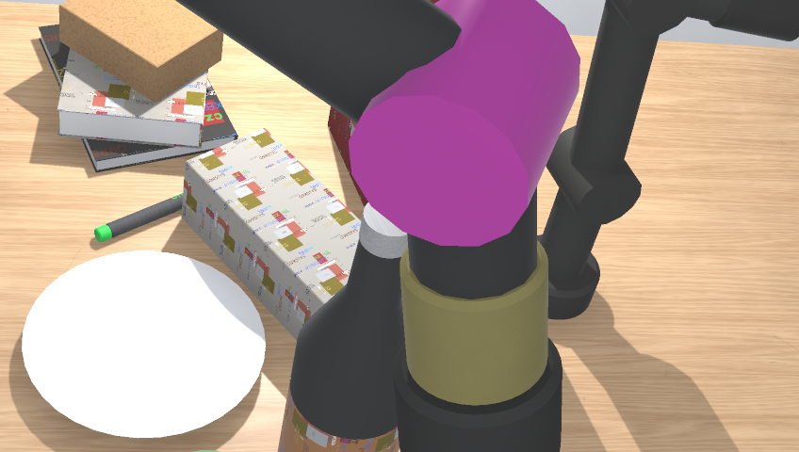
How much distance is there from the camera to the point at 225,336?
3.272 ft

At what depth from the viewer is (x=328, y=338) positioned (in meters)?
0.749

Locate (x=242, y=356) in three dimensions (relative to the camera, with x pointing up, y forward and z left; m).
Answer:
(-0.097, 0.982, 0.117)

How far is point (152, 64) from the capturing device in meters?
1.088

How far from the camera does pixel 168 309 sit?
3.322 feet

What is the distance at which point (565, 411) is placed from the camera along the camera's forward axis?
101.2cm

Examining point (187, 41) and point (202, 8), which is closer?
point (202, 8)

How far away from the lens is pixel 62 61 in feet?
3.859

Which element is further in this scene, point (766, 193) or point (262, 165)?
point (766, 193)

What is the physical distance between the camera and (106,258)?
102.2 centimetres

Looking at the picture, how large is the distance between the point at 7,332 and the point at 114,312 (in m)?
0.079

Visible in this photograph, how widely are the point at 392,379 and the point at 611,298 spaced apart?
394mm

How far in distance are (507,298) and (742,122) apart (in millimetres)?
839

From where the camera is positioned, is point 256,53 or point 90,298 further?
point 90,298

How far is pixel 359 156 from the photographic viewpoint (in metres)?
0.488

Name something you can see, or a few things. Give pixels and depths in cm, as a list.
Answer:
- box (271,225): 100.7 cm
- marker (138,218): 106.4 cm

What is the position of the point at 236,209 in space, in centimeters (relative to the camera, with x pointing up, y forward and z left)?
(1.3, 101.3, 12.5)

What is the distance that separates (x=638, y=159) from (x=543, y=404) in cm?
70.6
